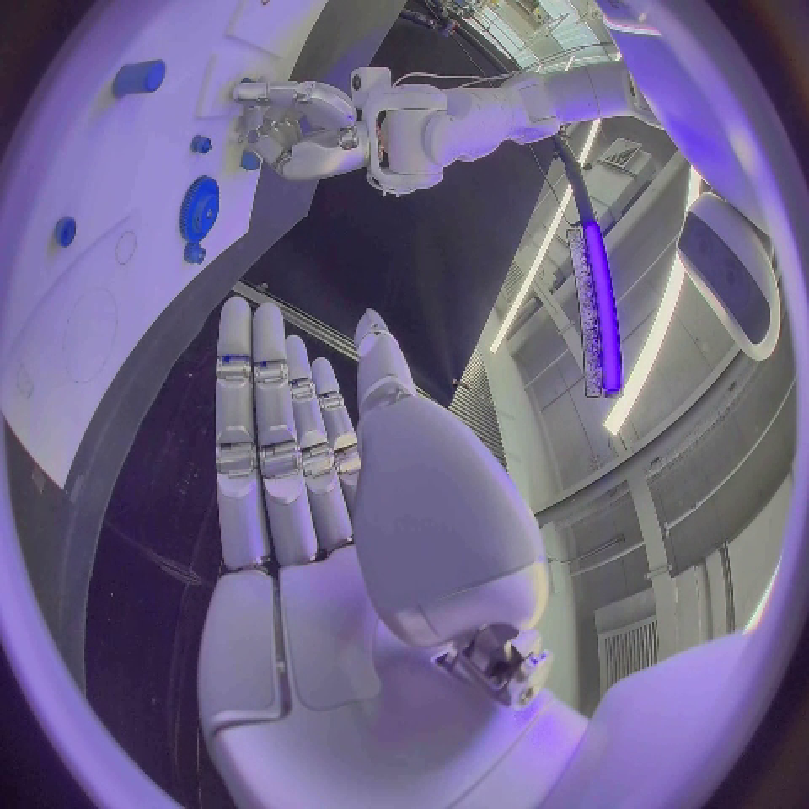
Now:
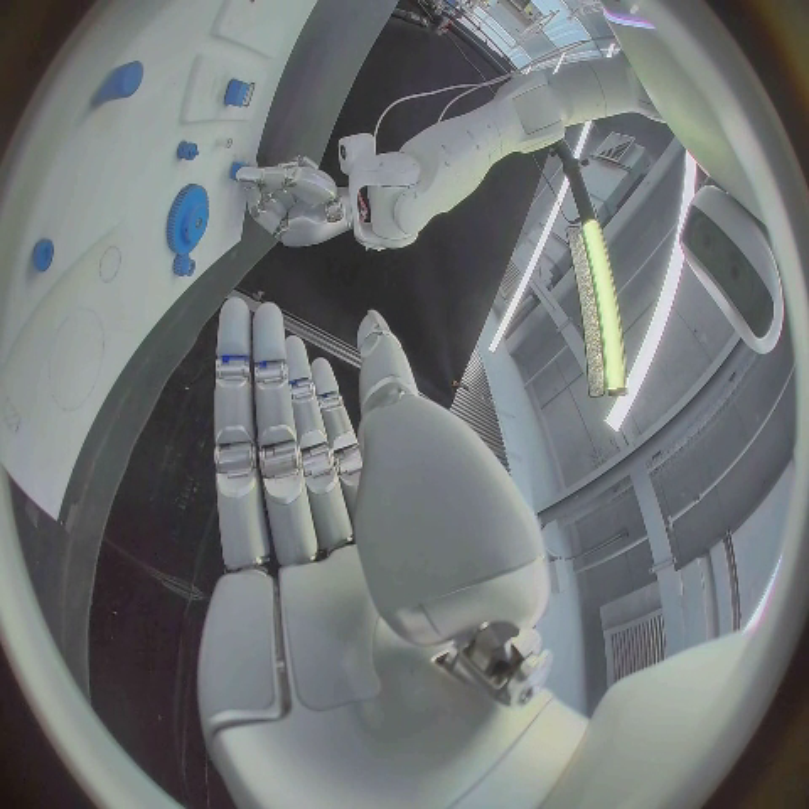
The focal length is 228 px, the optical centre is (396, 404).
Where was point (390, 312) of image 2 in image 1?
[389, 311]
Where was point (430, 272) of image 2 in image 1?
[433, 270]
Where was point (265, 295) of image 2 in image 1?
[269, 288]
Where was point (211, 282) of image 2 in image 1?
[219, 270]
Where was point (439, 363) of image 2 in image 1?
[439, 361]
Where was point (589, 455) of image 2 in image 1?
[587, 459]
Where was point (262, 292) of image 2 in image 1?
[265, 284]
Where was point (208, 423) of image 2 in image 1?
[209, 412]
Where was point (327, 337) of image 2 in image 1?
[329, 331]
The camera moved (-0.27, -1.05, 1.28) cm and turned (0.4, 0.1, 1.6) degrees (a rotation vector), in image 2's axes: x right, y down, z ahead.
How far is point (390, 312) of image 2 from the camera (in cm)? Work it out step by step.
Match in image 1: (389, 311)
Lens distortion: too large to triangulate
Estimated depth ≈ 122.4 cm
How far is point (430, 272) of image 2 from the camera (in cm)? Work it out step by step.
Match in image 1: (433, 270)
Lens distortion: too large to triangulate
Estimated depth ≈ 118.2 cm
